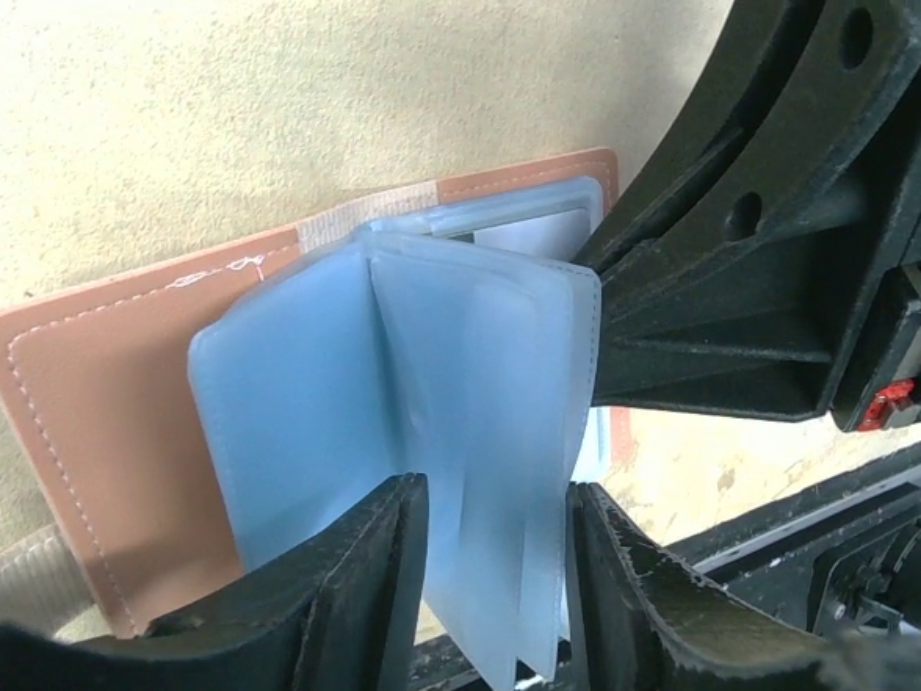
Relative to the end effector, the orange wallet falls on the left.
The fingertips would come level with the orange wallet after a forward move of 10 mm.
